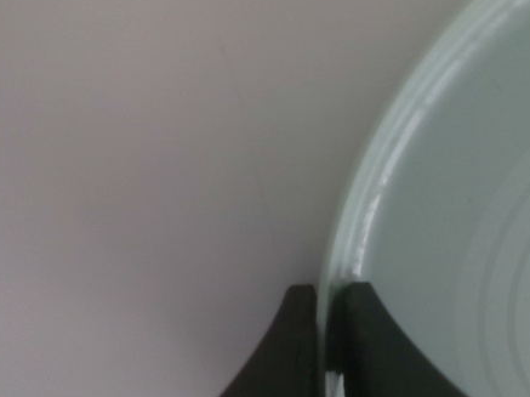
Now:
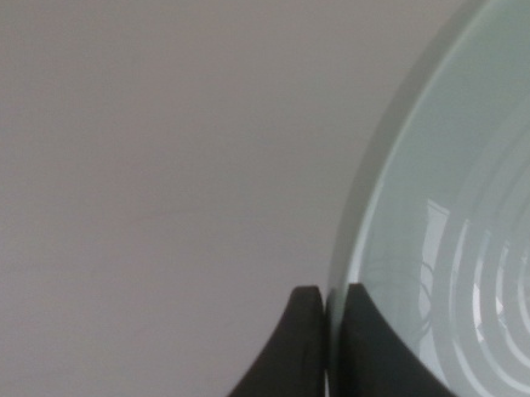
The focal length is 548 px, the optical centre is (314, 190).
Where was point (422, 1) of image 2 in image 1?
out of view
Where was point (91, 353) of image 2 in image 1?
out of view
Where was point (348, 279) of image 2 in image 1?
moved
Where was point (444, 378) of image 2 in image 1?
on the gripper
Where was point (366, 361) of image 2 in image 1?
on the gripper
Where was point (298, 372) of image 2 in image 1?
on the gripper
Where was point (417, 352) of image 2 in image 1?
on the gripper
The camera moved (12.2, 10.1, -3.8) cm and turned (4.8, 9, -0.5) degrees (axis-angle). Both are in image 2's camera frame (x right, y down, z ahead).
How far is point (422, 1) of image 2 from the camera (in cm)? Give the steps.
In image 1: out of view, so can't triangulate
Depth by eye ~ 20.1 cm
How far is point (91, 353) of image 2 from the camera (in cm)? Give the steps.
In image 1: out of view, so can't triangulate
Depth by eye ~ 19.8 cm
